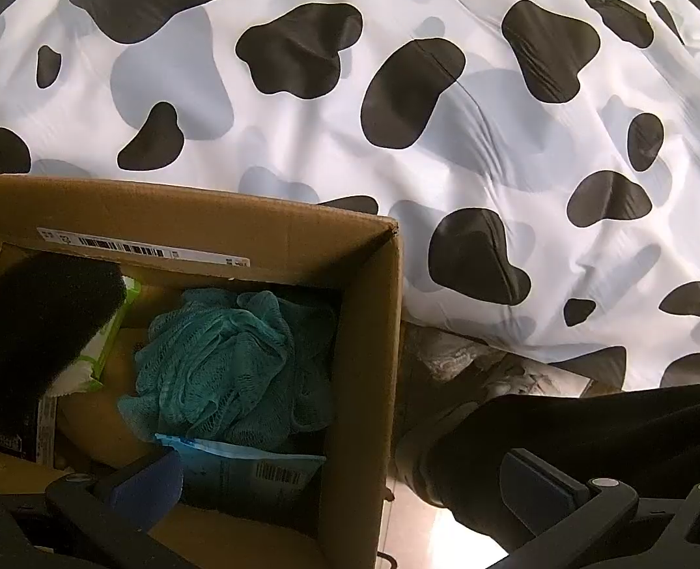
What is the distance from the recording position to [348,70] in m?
0.25

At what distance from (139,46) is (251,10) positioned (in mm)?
69

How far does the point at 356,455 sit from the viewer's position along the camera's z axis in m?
0.20

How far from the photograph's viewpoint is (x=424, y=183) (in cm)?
26.1

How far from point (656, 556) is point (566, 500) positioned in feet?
0.12

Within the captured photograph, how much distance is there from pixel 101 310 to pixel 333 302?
150 millimetres

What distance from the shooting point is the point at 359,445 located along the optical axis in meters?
0.20

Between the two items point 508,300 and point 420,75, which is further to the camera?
point 508,300

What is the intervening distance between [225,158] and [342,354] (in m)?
0.12

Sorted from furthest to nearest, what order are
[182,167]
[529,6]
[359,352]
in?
1. [529,6]
2. [182,167]
3. [359,352]

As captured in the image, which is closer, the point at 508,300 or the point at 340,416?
the point at 340,416

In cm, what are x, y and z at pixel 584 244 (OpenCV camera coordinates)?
(14.0, -2.6, 27.0)

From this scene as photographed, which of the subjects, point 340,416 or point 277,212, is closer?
point 277,212

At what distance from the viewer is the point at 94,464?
0.27 metres

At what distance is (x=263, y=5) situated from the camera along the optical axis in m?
0.26

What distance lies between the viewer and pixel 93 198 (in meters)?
0.20

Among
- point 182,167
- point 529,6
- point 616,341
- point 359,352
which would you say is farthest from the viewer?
point 616,341

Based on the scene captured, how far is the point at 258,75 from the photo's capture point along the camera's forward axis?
25.0cm

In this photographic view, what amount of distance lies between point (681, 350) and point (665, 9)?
0.32 meters

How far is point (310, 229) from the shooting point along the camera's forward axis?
216mm

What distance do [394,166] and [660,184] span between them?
18.1 cm

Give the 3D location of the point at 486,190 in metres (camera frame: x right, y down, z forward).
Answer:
(0.075, -0.053, 0.259)

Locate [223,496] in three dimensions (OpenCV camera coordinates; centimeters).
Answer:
(-7.0, 11.5, 24.3)
